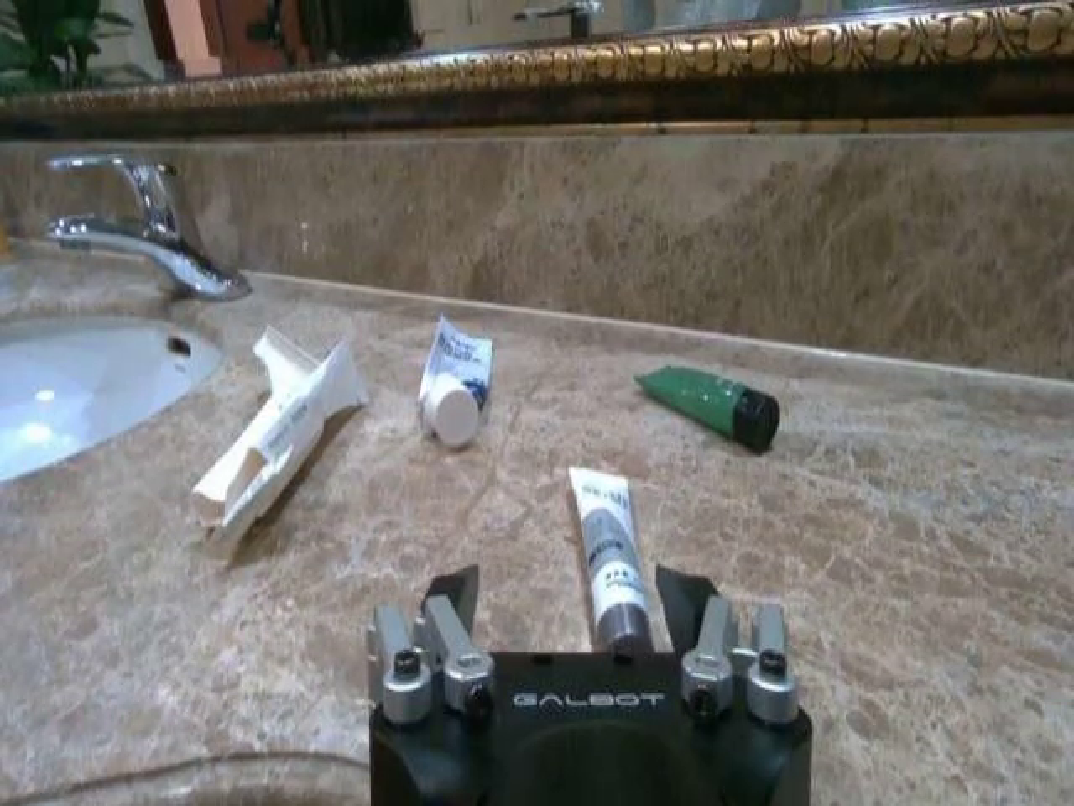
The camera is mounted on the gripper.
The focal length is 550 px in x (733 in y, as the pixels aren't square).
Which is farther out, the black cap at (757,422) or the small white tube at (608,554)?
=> I'd go with the black cap.
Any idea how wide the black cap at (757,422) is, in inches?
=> Around 1.0 in, I'd say.
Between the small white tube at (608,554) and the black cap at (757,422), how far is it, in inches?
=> About 5.5 in.
